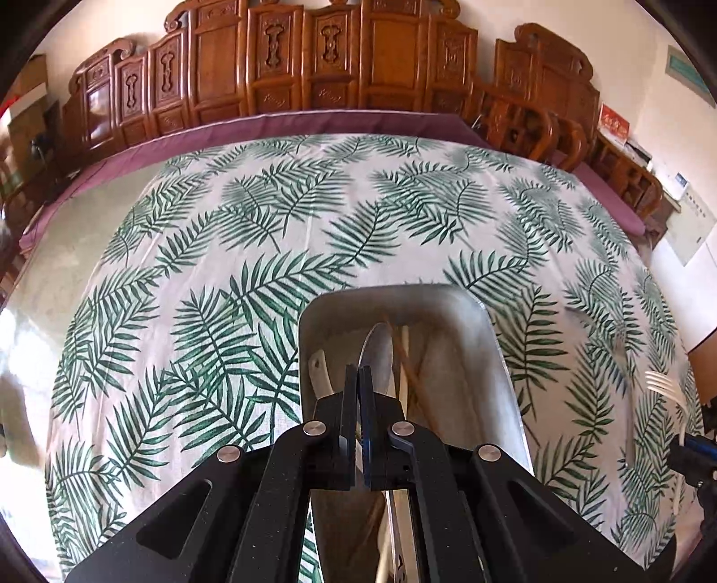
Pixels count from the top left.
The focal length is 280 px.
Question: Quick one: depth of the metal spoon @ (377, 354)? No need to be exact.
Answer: Roughly 20cm from the viewpoint.

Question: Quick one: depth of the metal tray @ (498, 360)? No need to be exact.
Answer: Roughly 16cm from the viewpoint.

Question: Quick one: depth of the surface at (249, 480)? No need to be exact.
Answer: Roughly 6cm from the viewpoint.

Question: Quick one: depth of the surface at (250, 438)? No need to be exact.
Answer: Roughly 17cm from the viewpoint.

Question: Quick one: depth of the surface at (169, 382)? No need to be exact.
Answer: Roughly 18cm from the viewpoint.

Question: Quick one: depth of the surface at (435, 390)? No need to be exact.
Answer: Roughly 19cm from the viewpoint.

